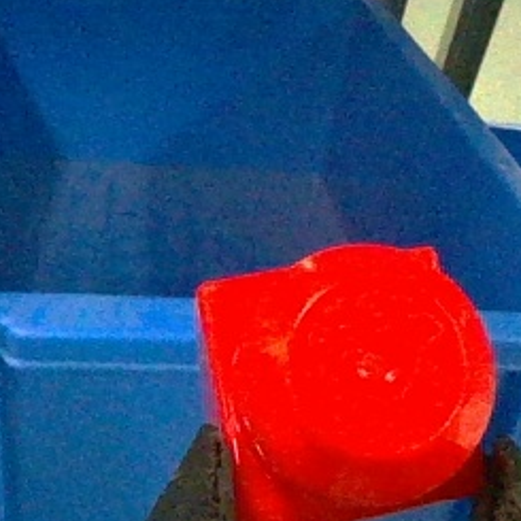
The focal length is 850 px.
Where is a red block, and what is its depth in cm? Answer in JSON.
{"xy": [345, 385], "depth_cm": 8.8}
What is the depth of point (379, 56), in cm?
64.5
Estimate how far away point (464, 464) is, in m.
0.087
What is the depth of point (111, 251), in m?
0.637
